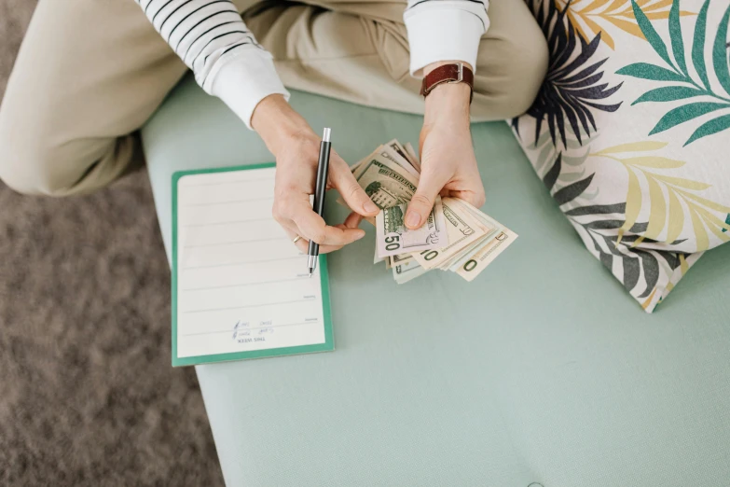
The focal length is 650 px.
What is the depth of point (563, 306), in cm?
76.0
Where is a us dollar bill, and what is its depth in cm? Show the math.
Position in the image: (406, 236)
Edges: (376, 236), (446, 227)
Size in pixels = √((446 - 376)² + (236 - 227)²) = 71 px
Real size ≈ 7.6 cm
Depth = focal length × real size / size in pixels = 650 × 7.6 / 71 = 69.6 cm
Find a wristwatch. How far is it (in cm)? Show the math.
Position in the image: (448, 77)
Edges: (421, 82), (473, 75)
Size in pixels = √((473 - 421)² + (82 - 75)²) = 52 px
Real size ≈ 5.8 cm
Depth = focal length × real size / size in pixels = 650 × 5.8 / 52 = 72.5 cm
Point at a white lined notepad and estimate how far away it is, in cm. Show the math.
Position in the image: (240, 272)
Edges: (204, 170), (269, 354)
Size in pixels = √((269 - 204)² + (354 - 170)²) = 195 px
Real size ≈ 23.0 cm
Depth = focal length × real size / size in pixels = 650 × 23.0 / 195 = 76.7 cm
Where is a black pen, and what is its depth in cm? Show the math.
Position in the image: (320, 195)
Edges: (310, 275), (325, 128)
Size in pixels = √((325 - 310)² + (275 - 128)²) = 148 px
Real size ≈ 15.6 cm
Depth = focal length × real size / size in pixels = 650 × 15.6 / 148 = 68.5 cm
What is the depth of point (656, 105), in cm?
68.8
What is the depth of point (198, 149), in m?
0.83
